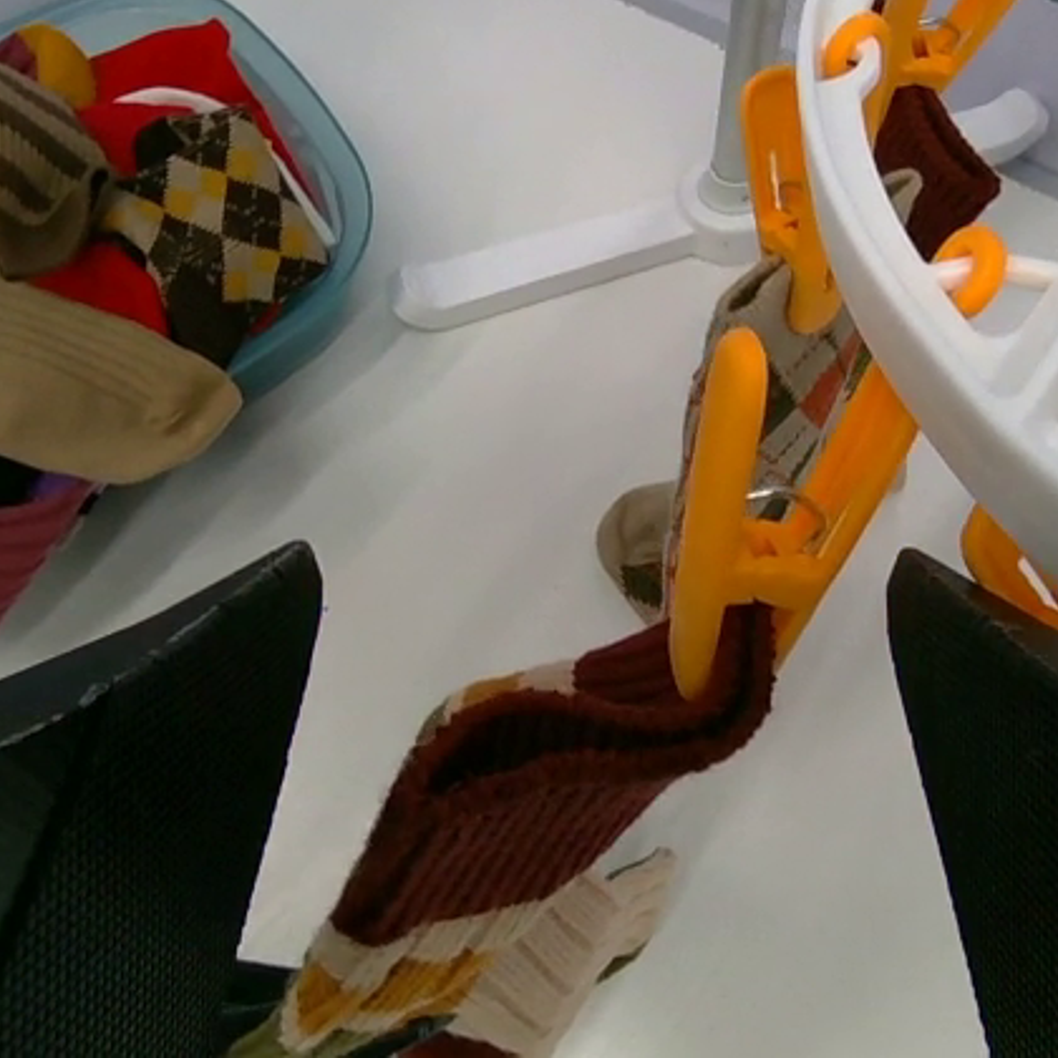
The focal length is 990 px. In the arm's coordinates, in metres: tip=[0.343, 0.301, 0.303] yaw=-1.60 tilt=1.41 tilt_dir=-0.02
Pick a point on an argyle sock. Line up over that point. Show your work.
Argyle sock: pixel (215, 220)
Going straight down, the gripper lands at: (640, 855)
Offset right in the picture ≈ -0.171 m
Offset up in the picture ≈ 0.225 m
Picture right, in the arm's axes = (cos(yaw), sin(yaw)) = (cos(-1.60), sin(-1.60)) = (-0.029, -1.000)
Picture up, in the arm's axes = (-sin(yaw), cos(yaw)) = (1.000, -0.029)
Move = offset right × picture right + offset up × picture up = -0.171 × (-0.029, -1.000) + 0.225 × (1.000, -0.029) = (0.230, 0.164) m
Target = tip + move = (0.343, 0.301) + (0.230, 0.164) = (0.573, 0.465) m
Length of the move = √(0.230² + 0.164²) = 0.282 m
Lined up to begin with (within 0.02 m)? 0.282 ≥ 0.02, so no
